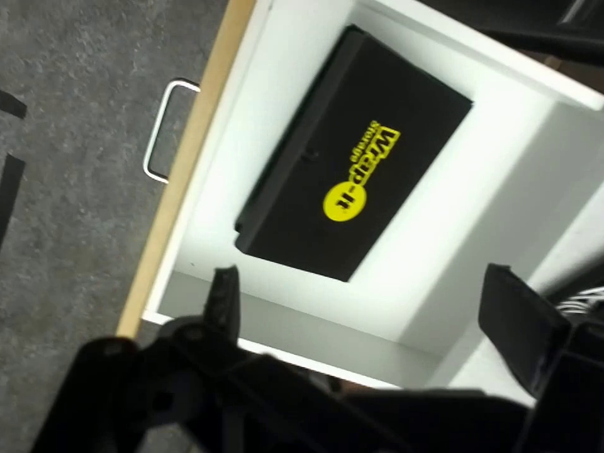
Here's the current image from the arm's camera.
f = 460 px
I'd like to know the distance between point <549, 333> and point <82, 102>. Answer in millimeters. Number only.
1227
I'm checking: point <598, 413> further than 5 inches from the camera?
nope
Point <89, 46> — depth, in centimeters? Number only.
107.9
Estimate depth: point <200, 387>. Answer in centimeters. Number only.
10.6
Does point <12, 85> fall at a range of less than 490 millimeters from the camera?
nope
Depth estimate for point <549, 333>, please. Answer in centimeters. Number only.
12.9
